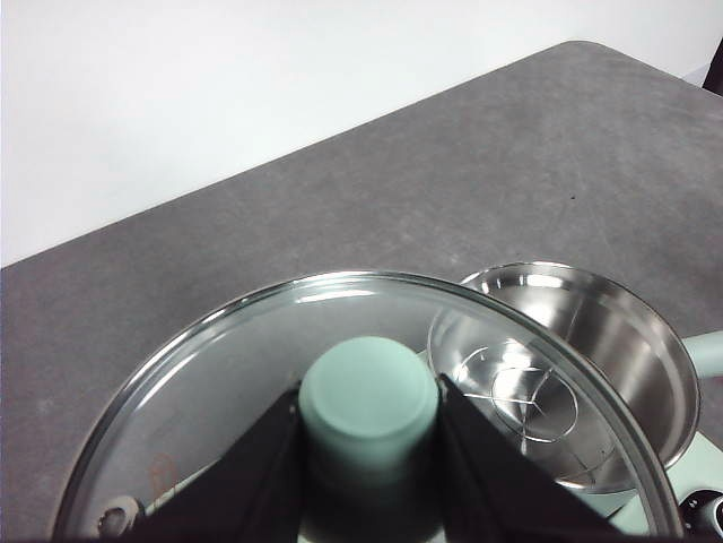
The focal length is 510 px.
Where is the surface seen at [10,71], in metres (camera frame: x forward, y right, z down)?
(0.457, -0.320, -0.178)

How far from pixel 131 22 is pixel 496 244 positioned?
430mm

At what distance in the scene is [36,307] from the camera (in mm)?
518

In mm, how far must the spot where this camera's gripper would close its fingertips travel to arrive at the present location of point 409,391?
26

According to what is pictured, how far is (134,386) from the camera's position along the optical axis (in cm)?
16.7

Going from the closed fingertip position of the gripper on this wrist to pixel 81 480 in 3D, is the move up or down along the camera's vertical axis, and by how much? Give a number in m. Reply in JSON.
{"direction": "down", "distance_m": 0.030}

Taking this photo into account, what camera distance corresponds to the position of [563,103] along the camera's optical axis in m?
0.766

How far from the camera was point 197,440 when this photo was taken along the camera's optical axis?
16.7cm

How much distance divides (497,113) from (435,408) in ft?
2.359

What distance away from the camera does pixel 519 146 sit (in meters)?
0.697

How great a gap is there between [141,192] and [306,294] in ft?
1.597

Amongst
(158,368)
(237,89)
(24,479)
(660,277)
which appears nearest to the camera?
(158,368)

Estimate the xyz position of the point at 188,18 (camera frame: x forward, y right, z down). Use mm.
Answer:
(518, -182, -254)

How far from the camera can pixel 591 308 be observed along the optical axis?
362 mm

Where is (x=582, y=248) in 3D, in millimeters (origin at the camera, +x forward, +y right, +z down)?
(569, 234, -26)

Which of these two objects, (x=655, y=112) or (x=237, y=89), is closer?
(x=237, y=89)

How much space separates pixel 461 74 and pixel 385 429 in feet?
2.605

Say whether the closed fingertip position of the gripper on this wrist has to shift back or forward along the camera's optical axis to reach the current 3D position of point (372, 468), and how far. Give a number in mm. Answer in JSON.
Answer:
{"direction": "back", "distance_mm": 27}

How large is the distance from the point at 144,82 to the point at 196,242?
17.3 centimetres

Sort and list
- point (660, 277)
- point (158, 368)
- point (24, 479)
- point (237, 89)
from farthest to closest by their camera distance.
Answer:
point (237, 89) > point (660, 277) > point (24, 479) > point (158, 368)

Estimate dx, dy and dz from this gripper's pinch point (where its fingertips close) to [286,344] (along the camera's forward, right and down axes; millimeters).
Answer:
(62, -31, -3)

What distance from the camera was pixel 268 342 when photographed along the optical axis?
0.608 feet

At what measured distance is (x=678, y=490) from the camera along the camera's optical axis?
339 mm

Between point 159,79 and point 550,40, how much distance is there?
2.136ft

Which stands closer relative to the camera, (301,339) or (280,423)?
(280,423)

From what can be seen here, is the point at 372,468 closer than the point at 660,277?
Yes

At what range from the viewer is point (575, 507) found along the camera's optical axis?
0.071m
